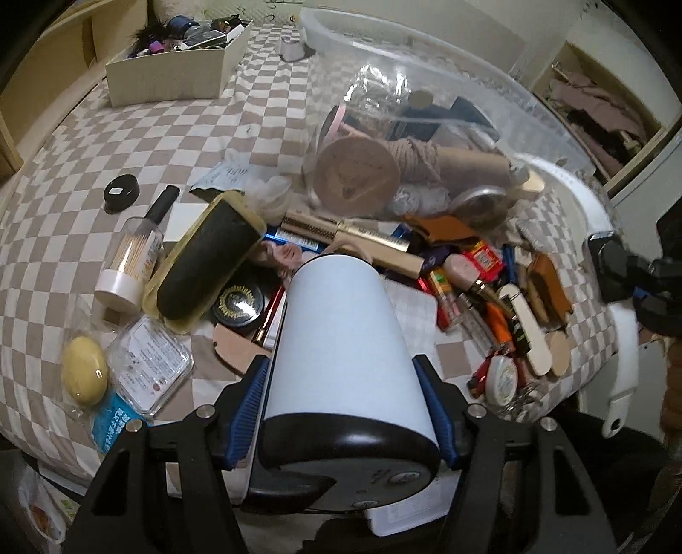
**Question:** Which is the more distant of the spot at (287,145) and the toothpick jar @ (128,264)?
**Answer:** The spot at (287,145)

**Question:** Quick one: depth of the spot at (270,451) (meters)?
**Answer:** About 0.063 m

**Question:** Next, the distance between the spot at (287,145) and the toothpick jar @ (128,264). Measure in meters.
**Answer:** About 0.272 m

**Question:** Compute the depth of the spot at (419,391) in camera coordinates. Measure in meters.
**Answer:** About 0.086 m

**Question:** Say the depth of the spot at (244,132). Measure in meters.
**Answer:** About 0.328 m

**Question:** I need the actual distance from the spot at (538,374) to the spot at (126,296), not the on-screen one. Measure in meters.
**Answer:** About 0.451 m

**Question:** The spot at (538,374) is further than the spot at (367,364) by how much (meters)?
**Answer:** About 0.167 m

